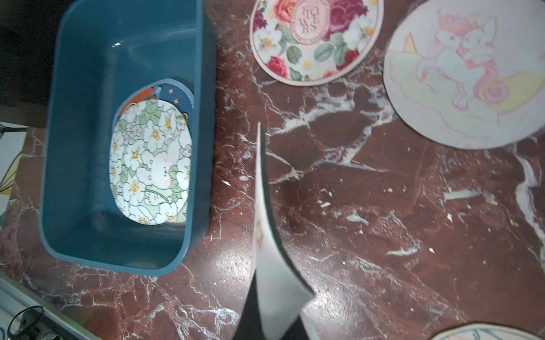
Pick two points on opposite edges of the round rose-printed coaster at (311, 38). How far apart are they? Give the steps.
Real size ≈ 16.9 cm
Edges: (250, 42), (374, 42)
Size in pixels = 374 - 250 = 124 px
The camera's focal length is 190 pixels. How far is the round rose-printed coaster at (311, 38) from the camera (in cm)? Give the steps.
Distance = focal length * real size / size in pixels = 190 * 16.9 / 124 = 25.9 cm
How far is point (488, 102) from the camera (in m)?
0.21
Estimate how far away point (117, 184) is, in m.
0.31
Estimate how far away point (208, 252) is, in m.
0.28
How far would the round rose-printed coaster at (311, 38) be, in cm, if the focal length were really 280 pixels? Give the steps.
Distance = focal length * real size / size in pixels = 280 * 16.9 / 124 = 38.2 cm
